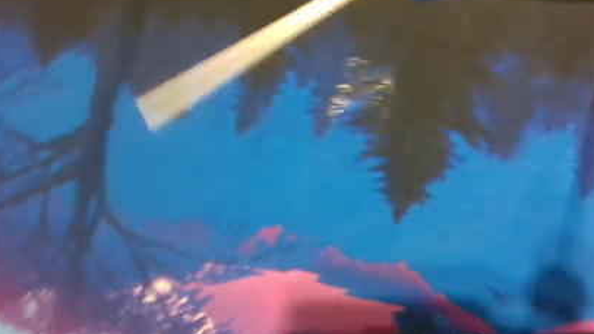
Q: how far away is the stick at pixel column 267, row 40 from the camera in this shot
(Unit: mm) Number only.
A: 331
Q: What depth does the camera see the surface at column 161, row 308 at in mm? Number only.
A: 328
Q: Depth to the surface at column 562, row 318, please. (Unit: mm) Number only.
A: 314
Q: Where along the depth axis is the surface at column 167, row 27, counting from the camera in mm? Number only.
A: 336
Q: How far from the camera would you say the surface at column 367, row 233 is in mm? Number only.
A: 322
